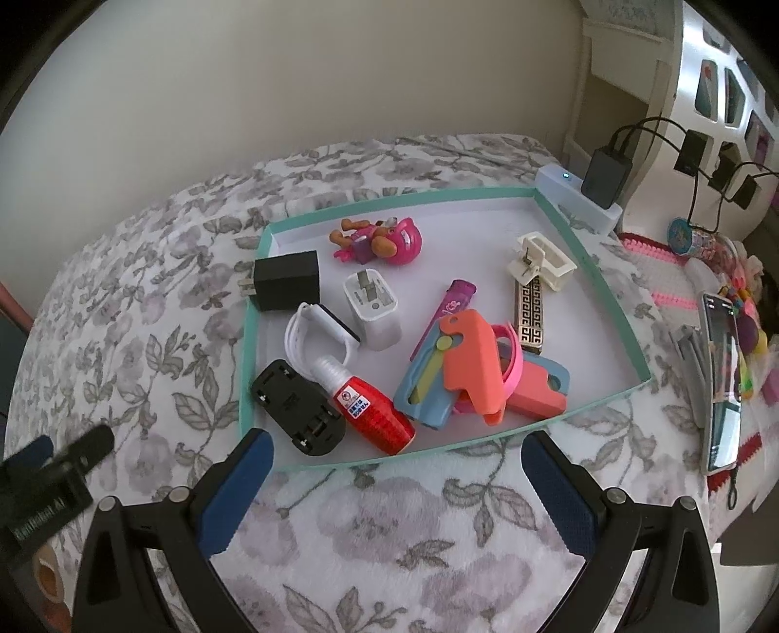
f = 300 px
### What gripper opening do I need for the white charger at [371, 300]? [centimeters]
About 2.9 cm.

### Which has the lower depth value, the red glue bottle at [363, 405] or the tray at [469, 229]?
The red glue bottle.

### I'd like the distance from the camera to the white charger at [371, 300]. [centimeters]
Roughly 19.1 cm.

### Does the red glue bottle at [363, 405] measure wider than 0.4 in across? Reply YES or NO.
YES

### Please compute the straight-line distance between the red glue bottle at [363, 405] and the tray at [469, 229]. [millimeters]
Best guess: 204 mm.

